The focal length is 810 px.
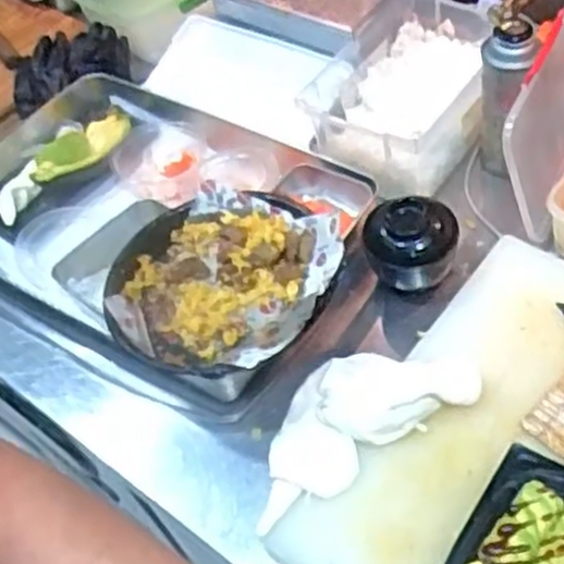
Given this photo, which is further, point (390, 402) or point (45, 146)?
point (45, 146)

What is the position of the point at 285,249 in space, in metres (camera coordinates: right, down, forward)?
(0.005, -0.031, 0.787)

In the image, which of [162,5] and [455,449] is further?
[162,5]

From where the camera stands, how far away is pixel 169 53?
1106 millimetres

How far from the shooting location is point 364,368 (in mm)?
743

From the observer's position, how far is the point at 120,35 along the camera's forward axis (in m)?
1.12

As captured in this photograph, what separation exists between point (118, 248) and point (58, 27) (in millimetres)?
427

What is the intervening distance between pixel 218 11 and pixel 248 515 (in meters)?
0.62

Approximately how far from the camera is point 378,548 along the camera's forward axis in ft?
2.18

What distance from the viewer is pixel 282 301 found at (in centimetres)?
76.5

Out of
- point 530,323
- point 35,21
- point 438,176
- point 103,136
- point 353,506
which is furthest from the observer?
point 35,21

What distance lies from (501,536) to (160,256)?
0.42 m

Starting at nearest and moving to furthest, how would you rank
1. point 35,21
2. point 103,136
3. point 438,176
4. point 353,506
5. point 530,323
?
1. point 353,506
2. point 530,323
3. point 438,176
4. point 103,136
5. point 35,21

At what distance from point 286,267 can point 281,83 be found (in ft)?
1.19

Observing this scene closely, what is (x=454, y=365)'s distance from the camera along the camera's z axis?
0.74m

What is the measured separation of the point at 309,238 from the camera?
79.2cm

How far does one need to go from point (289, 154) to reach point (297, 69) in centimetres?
17.3

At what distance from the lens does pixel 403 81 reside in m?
0.96

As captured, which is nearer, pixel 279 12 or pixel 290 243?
pixel 290 243

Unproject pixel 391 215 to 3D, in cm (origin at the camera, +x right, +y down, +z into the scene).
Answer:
(10.9, -6.7, 79.7)

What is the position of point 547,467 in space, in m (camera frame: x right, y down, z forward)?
(0.215, 0.151, 0.641)

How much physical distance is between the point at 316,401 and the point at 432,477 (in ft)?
0.41

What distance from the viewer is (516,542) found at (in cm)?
60.5
